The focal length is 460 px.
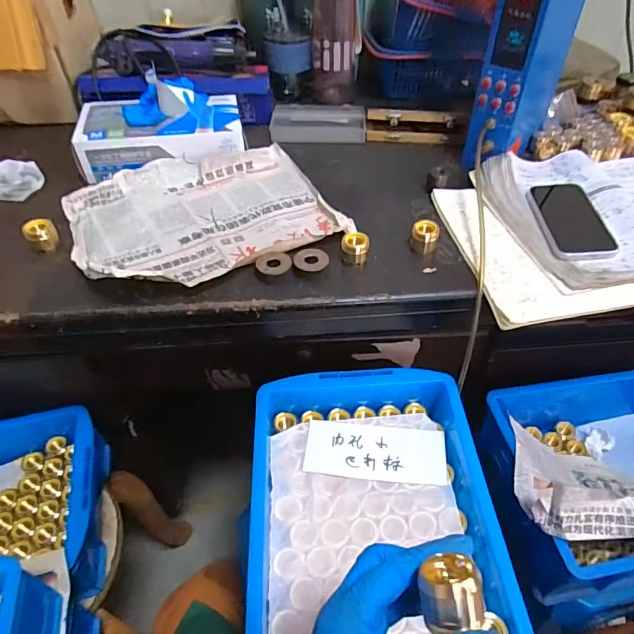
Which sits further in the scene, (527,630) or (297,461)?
(297,461)

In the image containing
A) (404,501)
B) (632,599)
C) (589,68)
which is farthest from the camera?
(589,68)

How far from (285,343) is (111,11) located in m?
0.717

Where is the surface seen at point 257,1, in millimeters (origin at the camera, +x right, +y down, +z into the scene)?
(-98, -540, 849)

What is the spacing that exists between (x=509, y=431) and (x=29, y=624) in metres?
0.585

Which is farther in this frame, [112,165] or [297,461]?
[112,165]

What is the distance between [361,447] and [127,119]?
1.722 feet

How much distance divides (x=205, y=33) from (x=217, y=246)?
44.8 centimetres

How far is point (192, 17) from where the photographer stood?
0.919 m

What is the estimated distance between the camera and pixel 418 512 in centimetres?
48.1

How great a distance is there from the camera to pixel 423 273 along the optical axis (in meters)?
0.539

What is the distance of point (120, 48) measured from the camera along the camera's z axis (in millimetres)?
746

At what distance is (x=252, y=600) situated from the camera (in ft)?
1.293

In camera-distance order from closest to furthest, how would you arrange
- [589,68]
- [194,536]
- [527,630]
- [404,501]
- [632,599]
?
[527,630], [404,501], [632,599], [589,68], [194,536]

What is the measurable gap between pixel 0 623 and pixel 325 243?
481 millimetres

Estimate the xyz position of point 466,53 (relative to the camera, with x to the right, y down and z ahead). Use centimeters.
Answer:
(25.9, -44.7, 80.8)

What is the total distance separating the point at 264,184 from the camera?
67.1 centimetres

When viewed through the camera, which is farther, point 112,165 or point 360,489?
point 112,165

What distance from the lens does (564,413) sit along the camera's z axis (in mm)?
717

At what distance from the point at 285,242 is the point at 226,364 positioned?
216mm

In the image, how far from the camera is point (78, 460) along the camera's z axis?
61.2 cm

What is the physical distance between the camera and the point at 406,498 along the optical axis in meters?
0.494

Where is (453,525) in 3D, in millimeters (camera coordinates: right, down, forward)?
(146, 222, 465)
